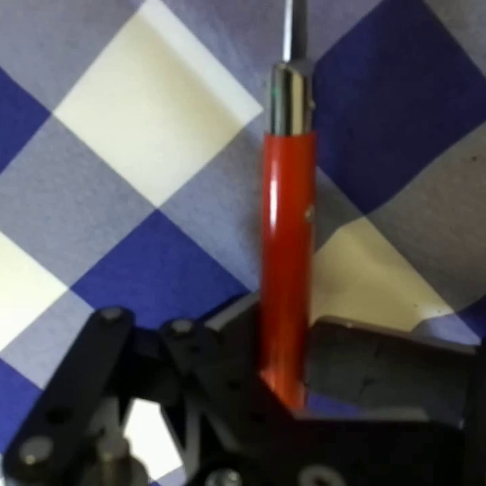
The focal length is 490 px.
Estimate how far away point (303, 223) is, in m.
0.13
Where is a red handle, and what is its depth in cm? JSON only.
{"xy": [288, 150], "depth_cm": 12.2}
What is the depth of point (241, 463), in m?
0.09
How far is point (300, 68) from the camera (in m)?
0.12
